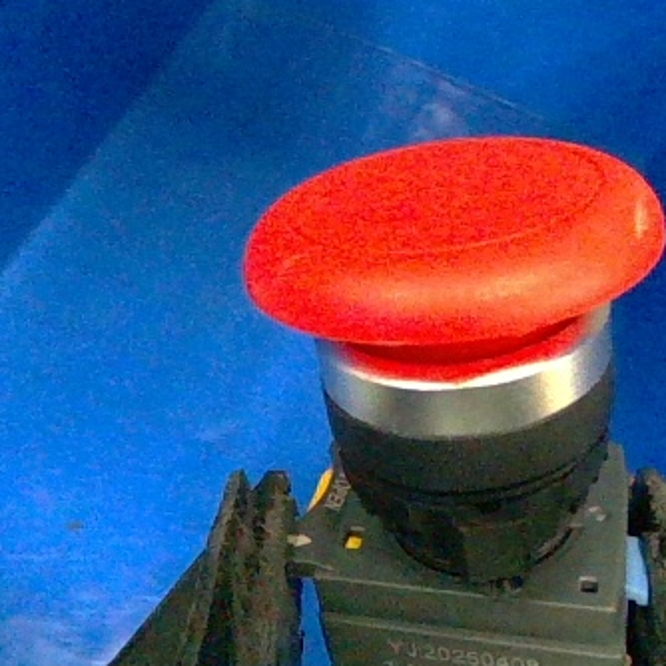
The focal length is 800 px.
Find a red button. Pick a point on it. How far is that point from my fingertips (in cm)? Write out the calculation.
Where the fingertips would meet: at (462, 497), depth ~ 10.0 cm
Red button: at (449, 244), depth ~ 6.7 cm
Forward = object depth - fingertip depth = 6.7 - 10.0 = -3.3 cm
Right of the fingertips ~ -0.4 cm
Down from the fingertips ~ -2.9 cm
Distance = sqrt(forward**2 + right**2 + down**2) = sqrt((-3.3)**2 + (-0.4)**2 + (-2.9)**2) = 4.4 cm
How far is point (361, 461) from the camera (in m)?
0.078
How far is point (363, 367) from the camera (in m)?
0.072
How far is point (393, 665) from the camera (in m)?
0.085
